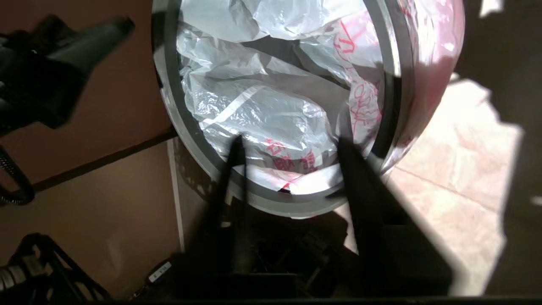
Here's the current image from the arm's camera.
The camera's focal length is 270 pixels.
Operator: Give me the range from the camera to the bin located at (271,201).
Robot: 280 mm
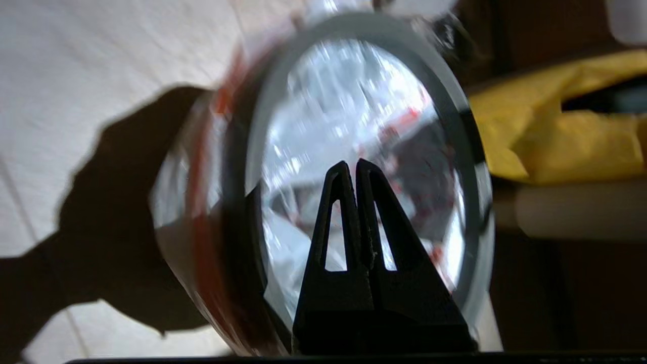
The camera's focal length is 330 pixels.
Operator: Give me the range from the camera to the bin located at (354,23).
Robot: 188 mm
